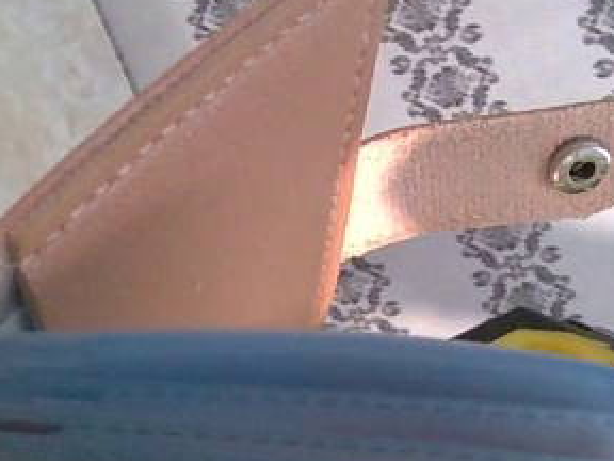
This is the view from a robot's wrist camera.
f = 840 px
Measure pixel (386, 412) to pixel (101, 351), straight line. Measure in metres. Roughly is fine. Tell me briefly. Close to 0.02 meters.
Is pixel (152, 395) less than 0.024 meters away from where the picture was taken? No
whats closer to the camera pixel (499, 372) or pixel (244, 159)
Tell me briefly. Pixel (499, 372), I think.
